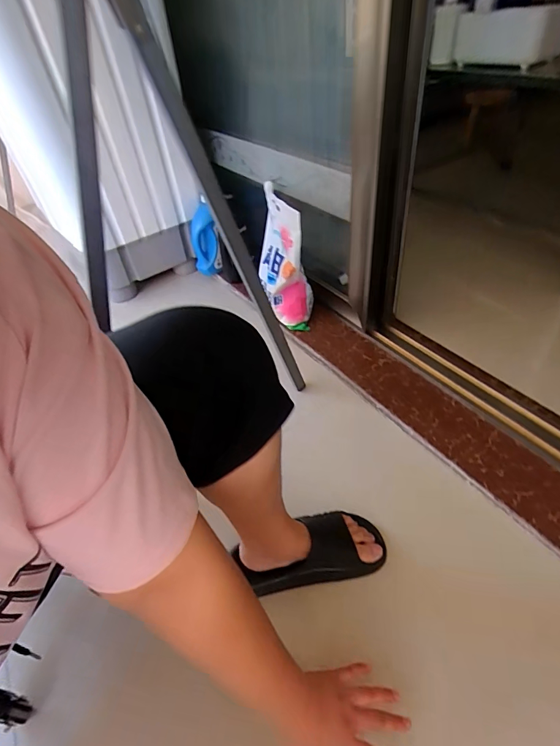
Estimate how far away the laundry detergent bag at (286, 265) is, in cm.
102.2
